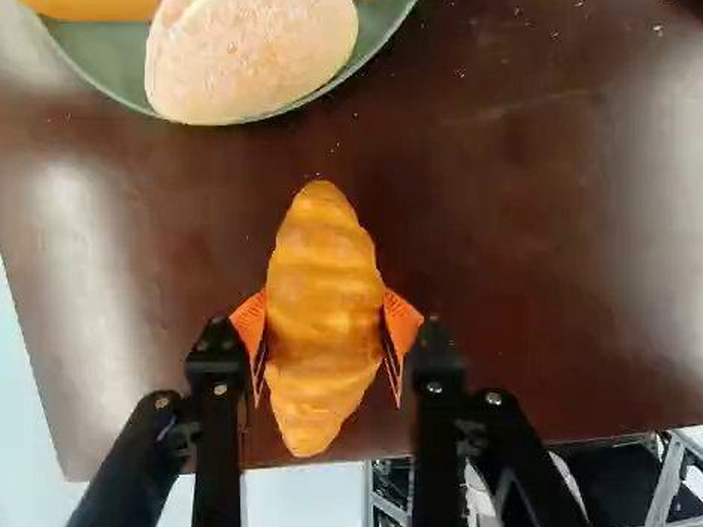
What's the length of the vector from the point at (288, 91) to the bread plate at pixel (373, 24)? ~6.3 cm.
Find the depth of the bread plate at pixel (373, 24). ~18.8 cm.
Nearer to camera: the point at (61, 20), or the point at (167, 421)? The point at (167, 421).
How far does the camera sit from the point at (155, 144)? ~21.7 cm.
depth check: the point at (551, 299) beyond the point at (288, 91)? True or false? True.
